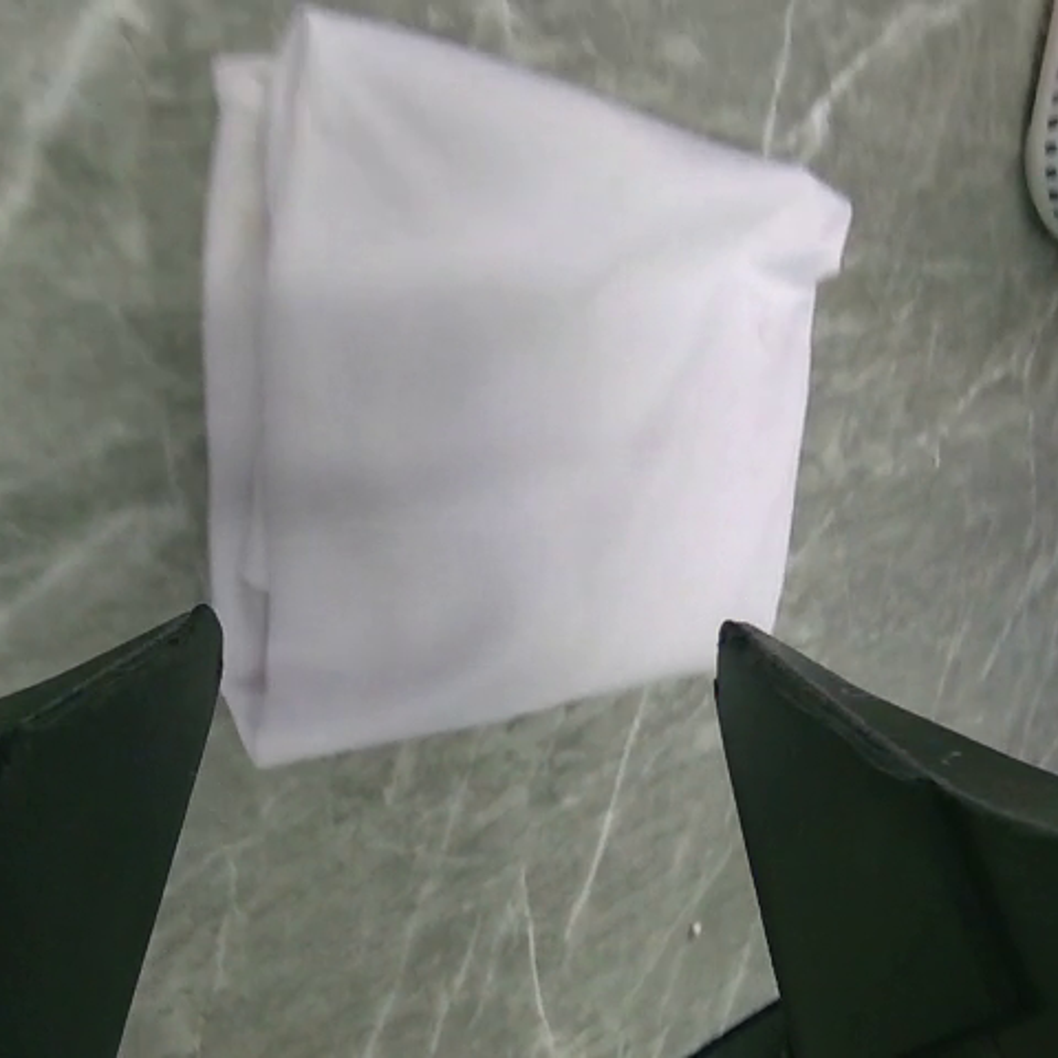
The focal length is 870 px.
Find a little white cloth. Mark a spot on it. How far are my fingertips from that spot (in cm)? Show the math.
Where the fingertips would meet: at (465, 637), depth ≈ 14.9 cm
Little white cloth: at (510, 307), depth ≈ 25.3 cm
Forward = object depth - fingertip depth = 25.3 - 14.9 = 10.4 cm
Right of the fingertips ≈ 0.9 cm
Down from the fingertips ≈ -8.4 cm
Straight-line distance = sqrt(forward^2 + right^2 + down^2) = sqrt(10.4^2 + 0.9^2 + (-8.4)^2) = 13.4 cm
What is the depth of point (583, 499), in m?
0.286
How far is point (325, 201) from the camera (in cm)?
21.3
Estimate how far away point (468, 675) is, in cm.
27.9
